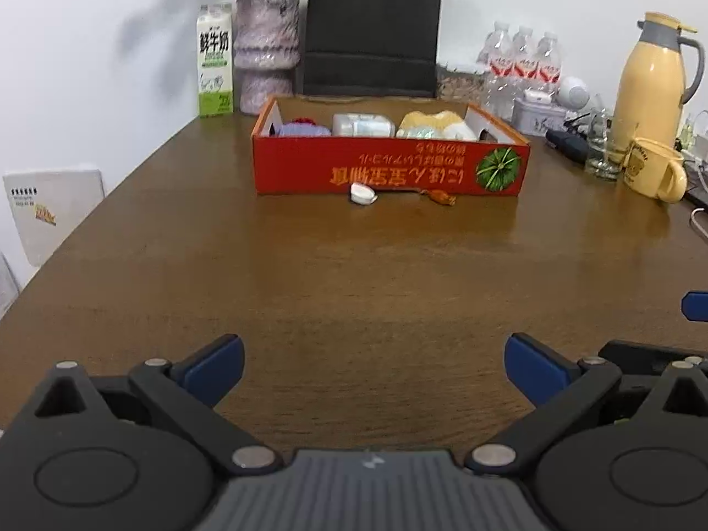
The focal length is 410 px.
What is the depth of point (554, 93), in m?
0.835
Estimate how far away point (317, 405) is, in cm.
22.6
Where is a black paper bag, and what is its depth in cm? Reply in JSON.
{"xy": [373, 27], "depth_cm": 70.5}
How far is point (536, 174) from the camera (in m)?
0.589
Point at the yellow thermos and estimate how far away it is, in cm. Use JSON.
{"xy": [651, 80], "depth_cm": 57.9}
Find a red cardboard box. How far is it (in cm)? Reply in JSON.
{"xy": [390, 173], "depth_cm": 46.4}
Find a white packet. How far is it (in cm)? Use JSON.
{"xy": [362, 124], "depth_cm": 59.0}
